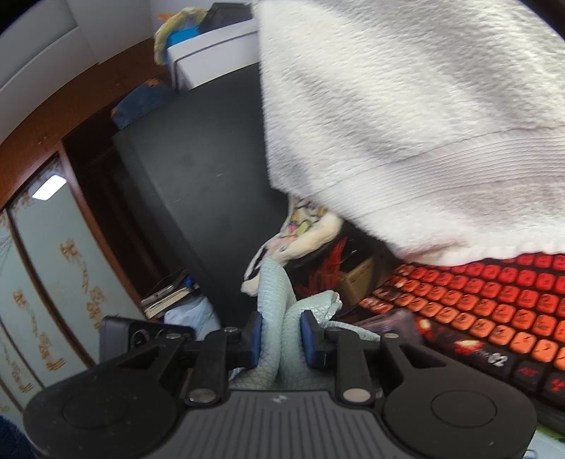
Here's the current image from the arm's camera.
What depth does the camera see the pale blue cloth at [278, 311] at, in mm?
132 millimeters
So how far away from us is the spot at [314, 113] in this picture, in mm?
236 millimeters
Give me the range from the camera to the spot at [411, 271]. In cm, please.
25.9 centimeters
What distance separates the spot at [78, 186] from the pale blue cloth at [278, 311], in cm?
192.3 centimeters
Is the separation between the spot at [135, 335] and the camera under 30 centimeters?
yes
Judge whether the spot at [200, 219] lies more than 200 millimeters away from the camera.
yes
